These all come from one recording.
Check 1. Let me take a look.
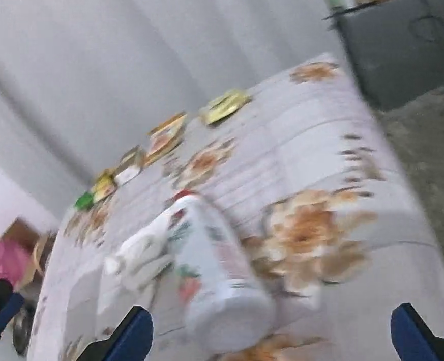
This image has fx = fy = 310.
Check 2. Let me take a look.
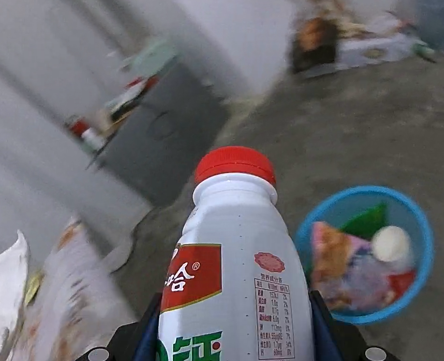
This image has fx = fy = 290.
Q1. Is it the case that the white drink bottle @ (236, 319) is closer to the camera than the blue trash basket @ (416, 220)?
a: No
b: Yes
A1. b

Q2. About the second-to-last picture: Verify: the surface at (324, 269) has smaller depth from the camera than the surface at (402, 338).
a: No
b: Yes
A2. a

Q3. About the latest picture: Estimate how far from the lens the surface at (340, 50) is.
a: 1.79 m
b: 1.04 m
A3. b

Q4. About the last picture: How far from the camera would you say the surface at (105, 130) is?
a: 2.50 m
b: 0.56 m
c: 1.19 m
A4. c

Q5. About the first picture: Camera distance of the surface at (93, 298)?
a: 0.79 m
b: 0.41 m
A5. b

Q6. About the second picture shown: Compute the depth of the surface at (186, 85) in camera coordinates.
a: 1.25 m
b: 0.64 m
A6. a

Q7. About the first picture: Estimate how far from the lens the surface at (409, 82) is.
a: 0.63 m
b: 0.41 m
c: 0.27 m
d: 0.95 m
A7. d

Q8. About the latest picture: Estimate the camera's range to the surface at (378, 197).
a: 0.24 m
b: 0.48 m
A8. b

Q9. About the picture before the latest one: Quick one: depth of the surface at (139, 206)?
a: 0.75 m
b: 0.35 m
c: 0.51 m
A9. c

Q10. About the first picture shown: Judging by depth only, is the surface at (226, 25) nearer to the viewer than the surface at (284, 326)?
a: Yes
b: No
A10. b

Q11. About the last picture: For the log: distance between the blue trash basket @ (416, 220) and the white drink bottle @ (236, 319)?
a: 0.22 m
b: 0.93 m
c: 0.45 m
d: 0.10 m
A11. c

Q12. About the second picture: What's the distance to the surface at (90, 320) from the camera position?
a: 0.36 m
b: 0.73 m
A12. a

